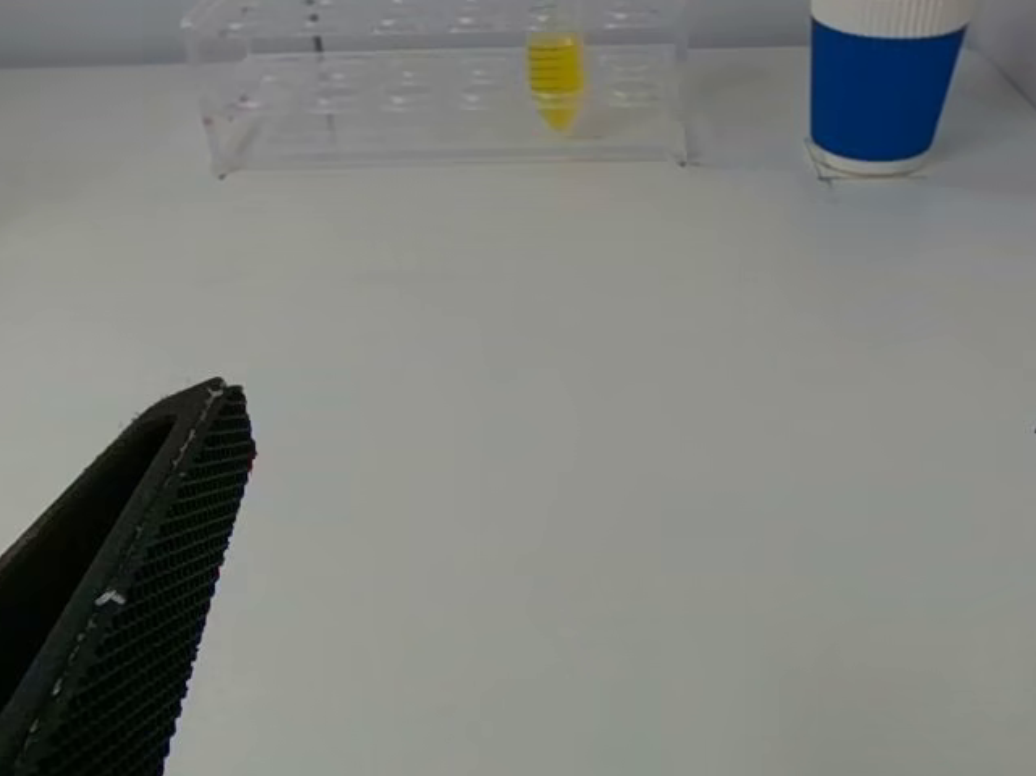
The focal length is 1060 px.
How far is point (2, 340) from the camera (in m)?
0.403
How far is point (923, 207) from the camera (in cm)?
47.3
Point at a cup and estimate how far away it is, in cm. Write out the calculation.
Position in the image: (884, 23)
Edge pixels: (812, 58), (955, 58)
Apparent size = 955 - 812 = 143 px
Actual size ~ 6.2 cm
Distance from the camera = focal length * actual size / apparent size = 1060 * 6.2 / 143 = 46.0 cm
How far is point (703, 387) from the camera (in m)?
0.367
